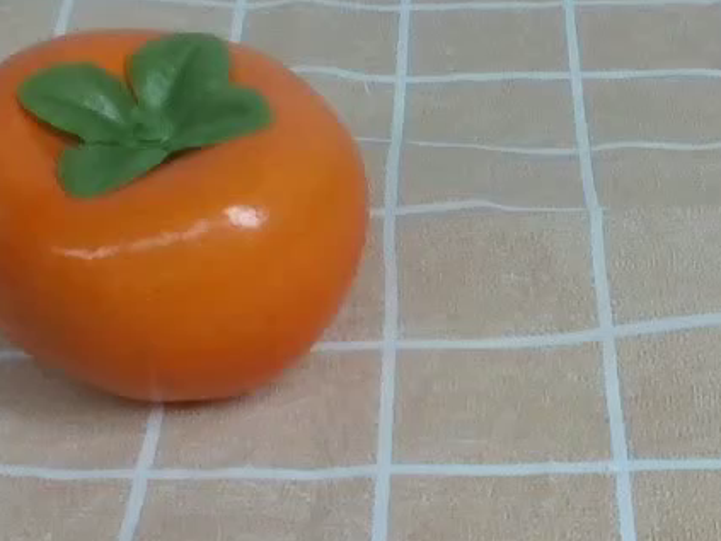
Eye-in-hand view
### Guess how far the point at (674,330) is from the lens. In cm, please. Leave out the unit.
34

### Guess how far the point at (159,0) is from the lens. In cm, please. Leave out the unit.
48

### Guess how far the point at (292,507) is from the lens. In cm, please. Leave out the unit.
30

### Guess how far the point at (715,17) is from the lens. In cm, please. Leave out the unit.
45

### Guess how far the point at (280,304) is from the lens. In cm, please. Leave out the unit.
30

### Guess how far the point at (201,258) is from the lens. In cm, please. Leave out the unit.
29

